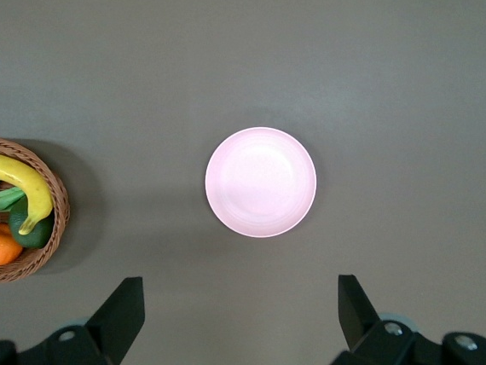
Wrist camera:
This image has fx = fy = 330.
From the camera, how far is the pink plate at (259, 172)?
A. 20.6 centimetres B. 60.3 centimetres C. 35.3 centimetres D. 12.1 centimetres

B. 60.3 centimetres

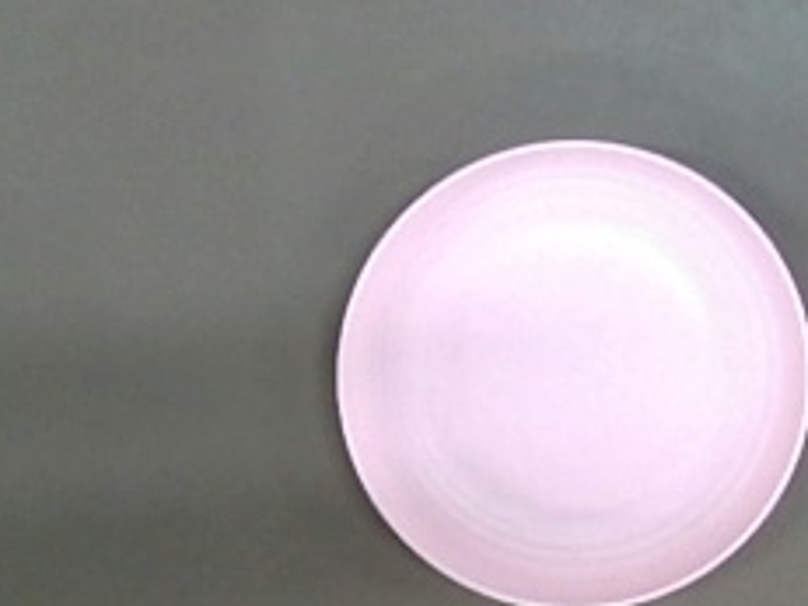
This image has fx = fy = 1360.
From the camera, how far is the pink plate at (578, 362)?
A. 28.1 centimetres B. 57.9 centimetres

B. 57.9 centimetres

